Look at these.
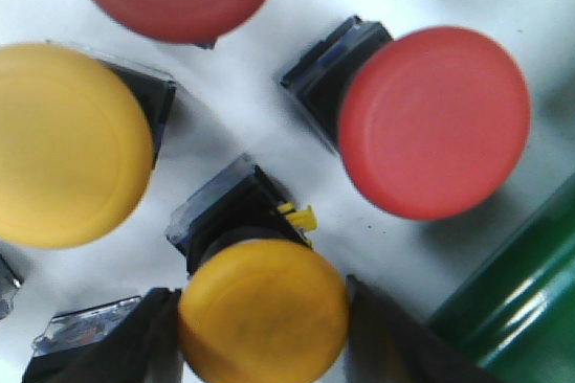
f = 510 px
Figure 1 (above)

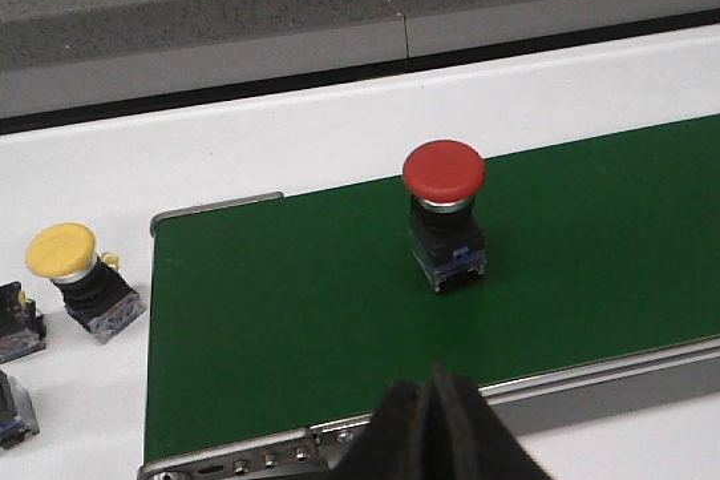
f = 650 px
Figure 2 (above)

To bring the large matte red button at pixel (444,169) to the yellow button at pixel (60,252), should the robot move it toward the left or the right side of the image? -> left
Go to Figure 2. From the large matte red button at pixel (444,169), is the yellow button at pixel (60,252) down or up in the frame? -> down
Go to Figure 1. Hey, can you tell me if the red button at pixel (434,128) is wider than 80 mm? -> No.
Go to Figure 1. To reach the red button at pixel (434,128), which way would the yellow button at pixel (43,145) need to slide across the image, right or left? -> right
